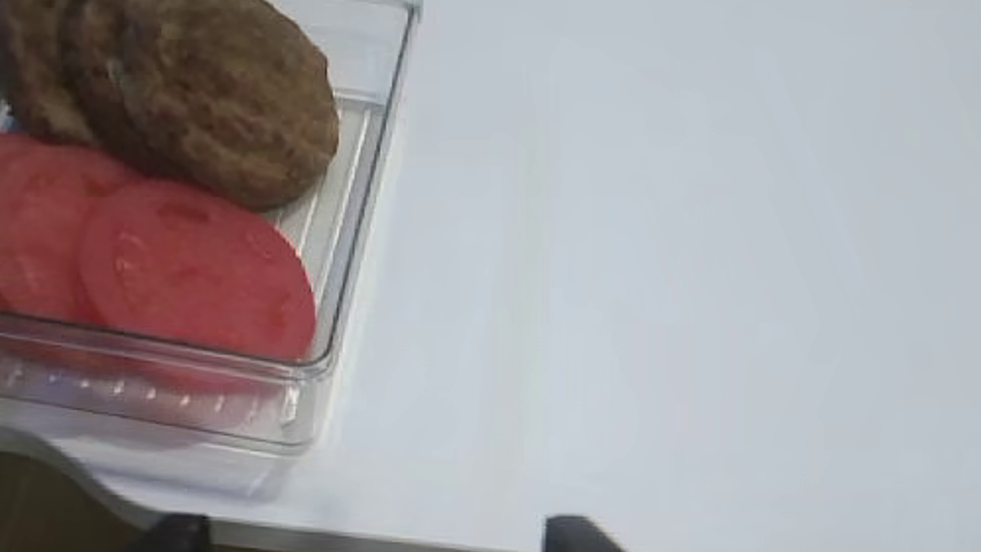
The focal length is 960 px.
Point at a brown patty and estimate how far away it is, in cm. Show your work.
Position in the image: (225, 81)
Opposite edges: (126, 17), (328, 162)
Size in the image = √((328 - 126)² + (162 - 17)²) = 249 px
Physical size ≈ 8.5 cm
Depth = focal length × physical size / size in the image = 960 × 8.5 / 249 = 32.8 cm
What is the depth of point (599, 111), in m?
0.41
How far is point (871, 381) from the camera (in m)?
0.34
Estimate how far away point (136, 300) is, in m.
0.29
